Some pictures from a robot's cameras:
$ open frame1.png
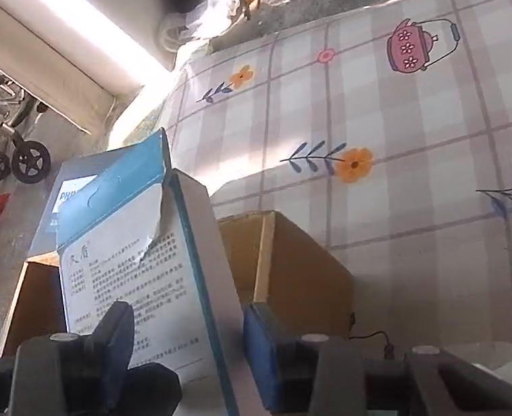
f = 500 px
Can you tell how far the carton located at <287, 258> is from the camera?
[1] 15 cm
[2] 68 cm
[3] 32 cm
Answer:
[3] 32 cm
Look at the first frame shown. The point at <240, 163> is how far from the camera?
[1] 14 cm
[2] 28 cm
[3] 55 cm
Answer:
[3] 55 cm
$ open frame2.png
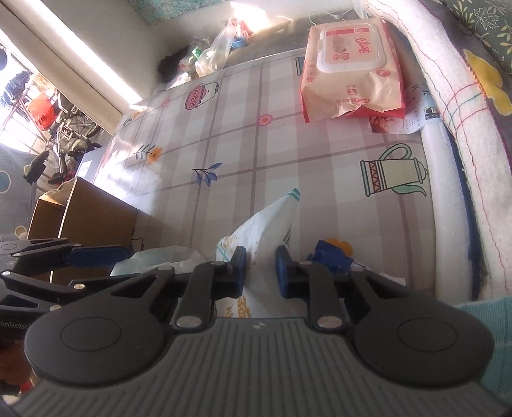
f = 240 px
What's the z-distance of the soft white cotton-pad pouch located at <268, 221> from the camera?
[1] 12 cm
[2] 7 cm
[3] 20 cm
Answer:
[1] 12 cm
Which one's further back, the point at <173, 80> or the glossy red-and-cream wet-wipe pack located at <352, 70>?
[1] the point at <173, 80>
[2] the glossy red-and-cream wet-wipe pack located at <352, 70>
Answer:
[1] the point at <173, 80>
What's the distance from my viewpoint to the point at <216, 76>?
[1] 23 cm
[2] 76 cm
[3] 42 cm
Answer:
[3] 42 cm
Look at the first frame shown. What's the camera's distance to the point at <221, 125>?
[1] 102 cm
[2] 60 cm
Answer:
[2] 60 cm
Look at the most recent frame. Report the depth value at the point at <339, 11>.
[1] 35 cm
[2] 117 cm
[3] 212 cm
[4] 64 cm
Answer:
[2] 117 cm
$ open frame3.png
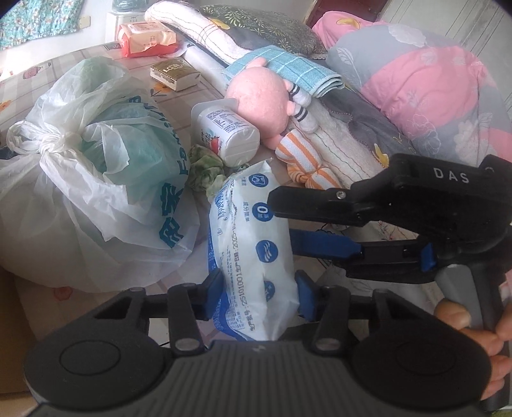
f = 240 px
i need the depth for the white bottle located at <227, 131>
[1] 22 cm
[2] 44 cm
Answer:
[1] 22 cm
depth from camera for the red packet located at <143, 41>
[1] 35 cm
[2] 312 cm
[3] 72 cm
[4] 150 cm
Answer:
[1] 35 cm
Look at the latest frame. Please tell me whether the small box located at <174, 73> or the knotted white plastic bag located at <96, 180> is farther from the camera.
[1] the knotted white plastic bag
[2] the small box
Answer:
[2] the small box
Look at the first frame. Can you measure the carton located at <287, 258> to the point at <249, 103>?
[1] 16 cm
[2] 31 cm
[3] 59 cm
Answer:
[2] 31 cm
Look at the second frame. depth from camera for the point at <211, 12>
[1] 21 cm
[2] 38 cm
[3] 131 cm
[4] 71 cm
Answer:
[3] 131 cm
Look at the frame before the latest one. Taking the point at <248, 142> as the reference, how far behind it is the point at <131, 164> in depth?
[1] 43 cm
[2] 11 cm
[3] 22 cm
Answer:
[2] 11 cm
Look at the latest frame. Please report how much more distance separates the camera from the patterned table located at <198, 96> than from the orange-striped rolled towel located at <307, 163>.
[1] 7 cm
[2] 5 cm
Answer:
[1] 7 cm
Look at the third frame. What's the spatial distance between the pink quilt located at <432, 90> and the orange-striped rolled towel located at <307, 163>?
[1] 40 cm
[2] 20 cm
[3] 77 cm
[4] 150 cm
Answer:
[1] 40 cm
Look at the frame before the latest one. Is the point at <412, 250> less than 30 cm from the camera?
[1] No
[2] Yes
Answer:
[2] Yes
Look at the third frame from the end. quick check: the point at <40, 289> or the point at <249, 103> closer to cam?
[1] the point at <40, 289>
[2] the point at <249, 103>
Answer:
[1] the point at <40, 289>
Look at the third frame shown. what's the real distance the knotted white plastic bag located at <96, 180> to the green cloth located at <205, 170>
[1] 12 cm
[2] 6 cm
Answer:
[1] 12 cm
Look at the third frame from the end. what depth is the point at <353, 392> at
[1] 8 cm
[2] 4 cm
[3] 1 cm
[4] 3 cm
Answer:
[1] 8 cm
